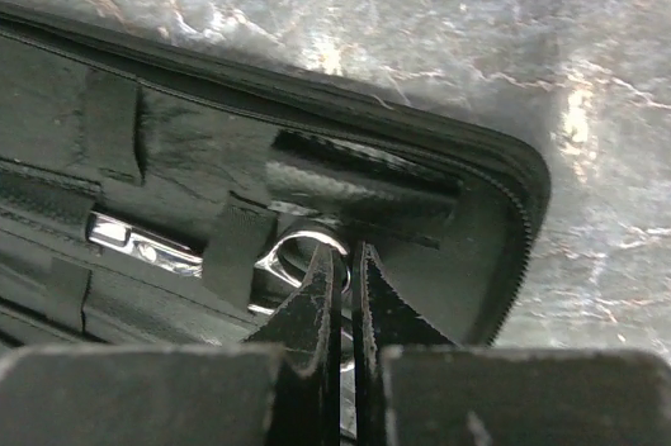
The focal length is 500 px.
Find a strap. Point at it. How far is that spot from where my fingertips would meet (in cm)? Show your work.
Where the fingertips would meet: at (350, 255), depth ≈ 14.9 cm
Strap: at (112, 95), depth ≈ 15.6 cm
Ahead = object depth - fingertip depth = 15.6 - 14.9 = 0.7 cm
Right of the fingertips ≈ -7.5 cm
Down from the fingertips ≈ -4.9 cm
Total distance = √(ahead² + right² + down²) = √(0.7² + (-7.5)² + (-4.9)²) = 9.0 cm
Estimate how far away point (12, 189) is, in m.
0.18
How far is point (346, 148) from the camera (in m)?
0.14
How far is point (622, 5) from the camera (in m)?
0.12
